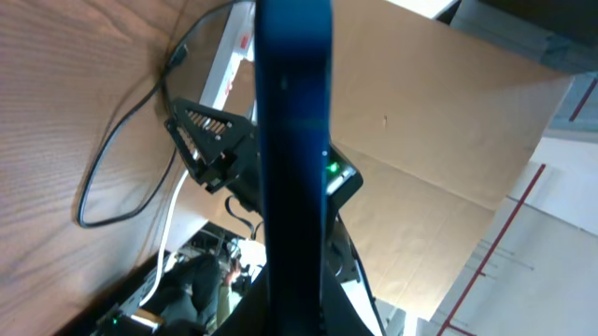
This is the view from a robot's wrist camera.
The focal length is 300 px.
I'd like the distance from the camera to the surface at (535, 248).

Maybe 3037 mm.

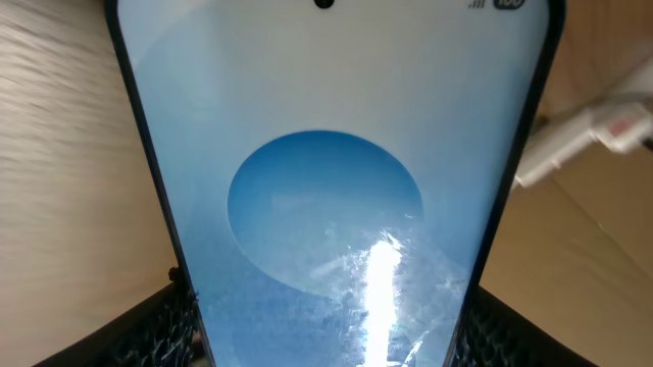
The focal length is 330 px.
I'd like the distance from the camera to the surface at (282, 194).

Maybe 74 mm.

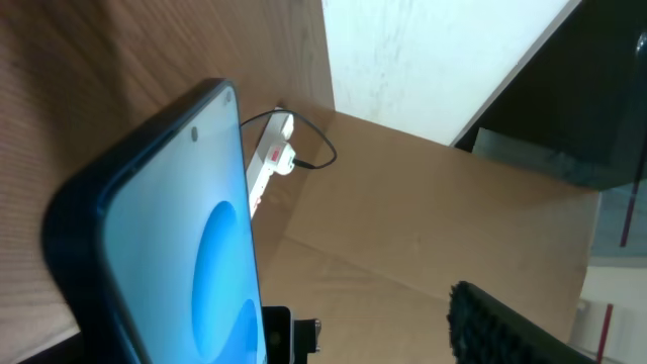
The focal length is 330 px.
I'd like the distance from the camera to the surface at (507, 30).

Maybe 514 mm.

